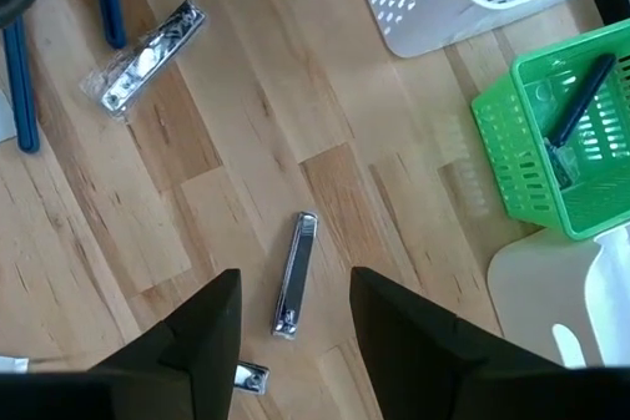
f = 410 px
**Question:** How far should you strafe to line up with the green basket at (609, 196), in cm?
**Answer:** Something like 22.0 cm right.

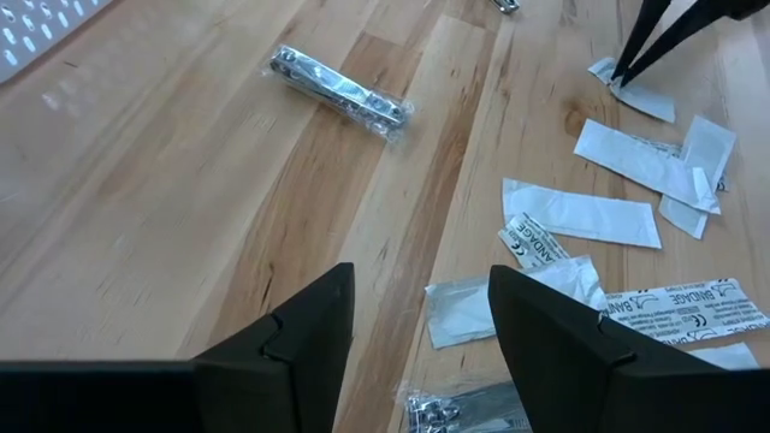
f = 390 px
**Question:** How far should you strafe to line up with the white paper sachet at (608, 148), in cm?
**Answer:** Something like 12.6 cm right.

